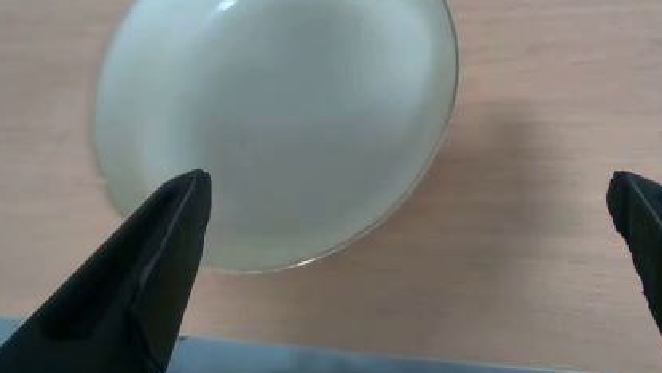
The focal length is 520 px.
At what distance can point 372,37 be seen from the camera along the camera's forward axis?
22.2cm

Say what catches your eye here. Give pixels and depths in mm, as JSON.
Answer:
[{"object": "small bowl", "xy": [283, 88], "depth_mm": 224}]

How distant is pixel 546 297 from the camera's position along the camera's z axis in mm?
167

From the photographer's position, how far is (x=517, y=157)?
7.36 inches

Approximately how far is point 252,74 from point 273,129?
0.030m

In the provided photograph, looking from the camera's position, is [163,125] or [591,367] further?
[163,125]

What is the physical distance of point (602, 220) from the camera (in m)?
0.171

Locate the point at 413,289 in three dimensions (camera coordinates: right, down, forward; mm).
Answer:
(29, 36, 181)

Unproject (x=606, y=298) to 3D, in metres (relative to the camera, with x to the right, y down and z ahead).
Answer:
(0.090, 0.037, 0.162)

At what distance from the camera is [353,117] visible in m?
0.211

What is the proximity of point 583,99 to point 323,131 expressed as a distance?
0.329ft

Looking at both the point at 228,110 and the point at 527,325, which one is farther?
the point at 228,110

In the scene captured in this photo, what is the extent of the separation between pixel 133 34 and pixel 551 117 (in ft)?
0.573

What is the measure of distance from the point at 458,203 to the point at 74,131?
176 millimetres

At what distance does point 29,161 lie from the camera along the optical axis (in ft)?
0.812

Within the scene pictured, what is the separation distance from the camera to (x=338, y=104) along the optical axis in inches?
8.45

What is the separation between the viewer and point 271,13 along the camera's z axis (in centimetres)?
24.0
